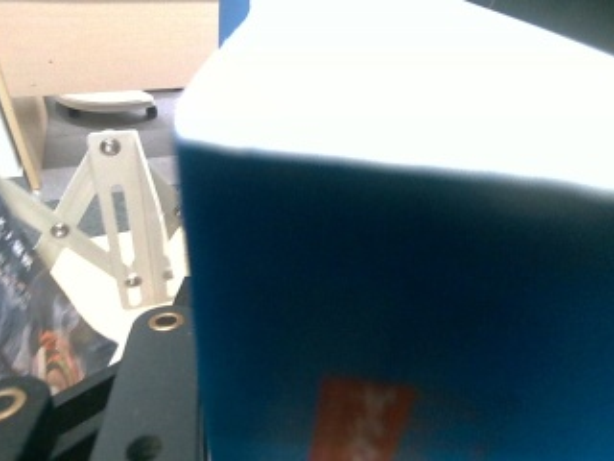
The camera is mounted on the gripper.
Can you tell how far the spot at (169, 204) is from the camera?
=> 24.6 cm
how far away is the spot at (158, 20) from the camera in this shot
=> 120.0 cm
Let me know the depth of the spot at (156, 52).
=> 125.5 cm
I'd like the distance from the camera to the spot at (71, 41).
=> 113.8 cm
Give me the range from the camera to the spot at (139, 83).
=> 129.5 cm
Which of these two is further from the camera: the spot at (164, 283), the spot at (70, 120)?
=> the spot at (70, 120)
